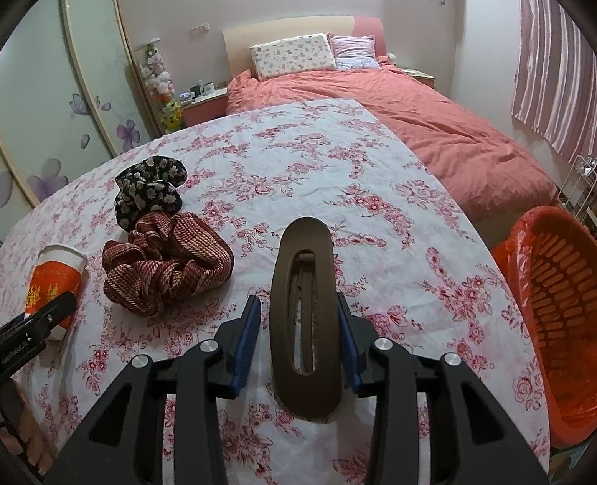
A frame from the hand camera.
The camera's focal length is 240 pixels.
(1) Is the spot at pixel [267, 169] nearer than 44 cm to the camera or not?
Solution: Yes.
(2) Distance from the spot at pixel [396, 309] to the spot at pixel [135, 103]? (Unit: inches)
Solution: The straight-line distance between the spot at pixel [135, 103] and the spot at pixel [396, 309] is 93.0 in.
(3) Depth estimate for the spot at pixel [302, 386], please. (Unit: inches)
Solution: The spot at pixel [302, 386] sits 3.7 in from the camera.
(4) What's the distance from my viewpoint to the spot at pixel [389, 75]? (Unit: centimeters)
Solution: Looking through the camera, the spot at pixel [389, 75] is about 144.5 cm away.
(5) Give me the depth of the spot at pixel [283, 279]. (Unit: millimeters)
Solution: From the viewpoint of this photo, the spot at pixel [283, 279] is 120 mm away.
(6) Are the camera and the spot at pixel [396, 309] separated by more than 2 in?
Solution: Yes.
